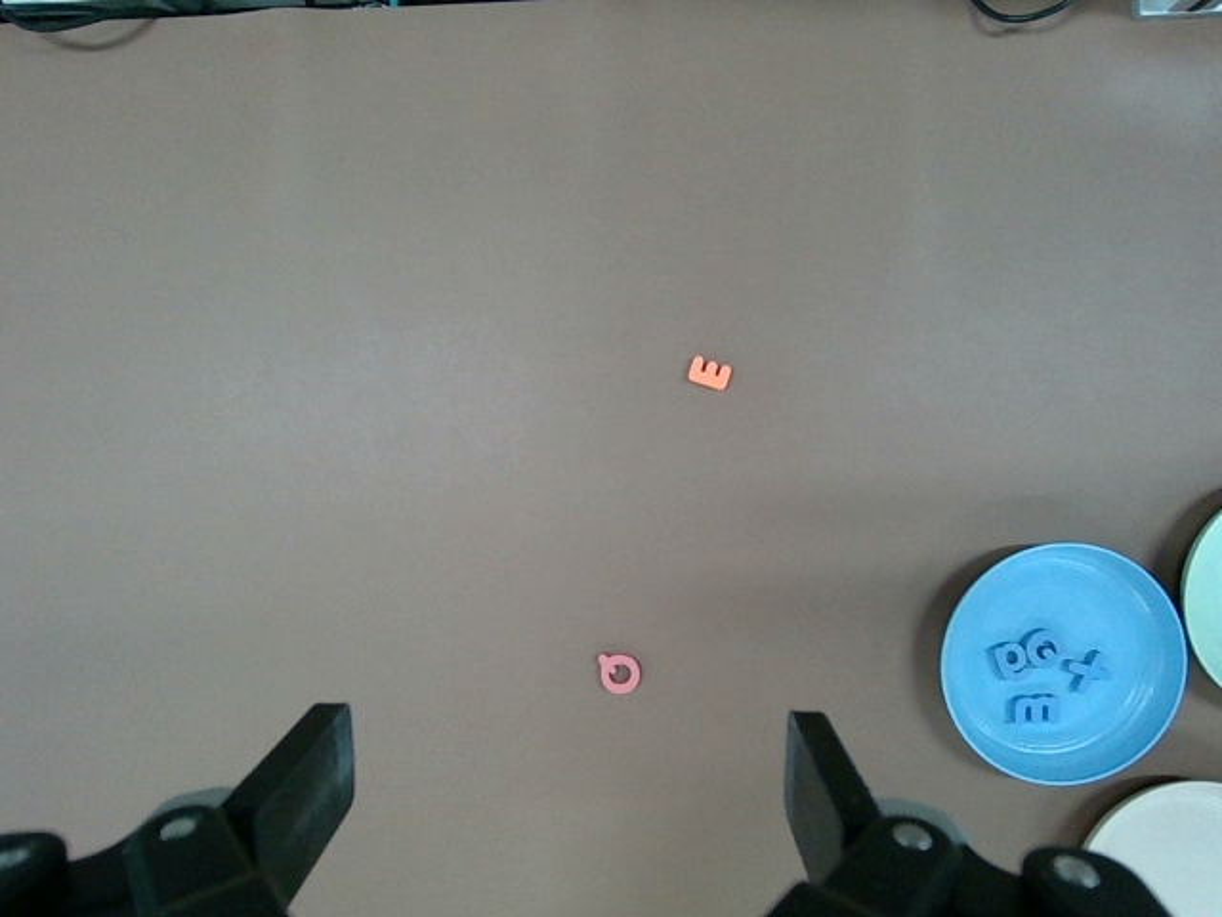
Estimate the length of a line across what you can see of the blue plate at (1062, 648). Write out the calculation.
Actual size ≈ 19.7 cm
Edge pixels: (1064, 545), (1064, 784)
Apparent size = 784 - 545 = 239 px
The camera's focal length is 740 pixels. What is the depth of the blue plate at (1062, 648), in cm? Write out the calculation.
Depth = focal length × actual size / apparent size = 740 × 19.7 / 239 = 61.0 cm
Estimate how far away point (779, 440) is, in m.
0.613
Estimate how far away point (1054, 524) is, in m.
0.614
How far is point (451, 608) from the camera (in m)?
0.621
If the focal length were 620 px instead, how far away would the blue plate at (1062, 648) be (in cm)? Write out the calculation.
Depth = focal length × actual size / apparent size = 620 × 19.7 / 239 = 51.1 cm
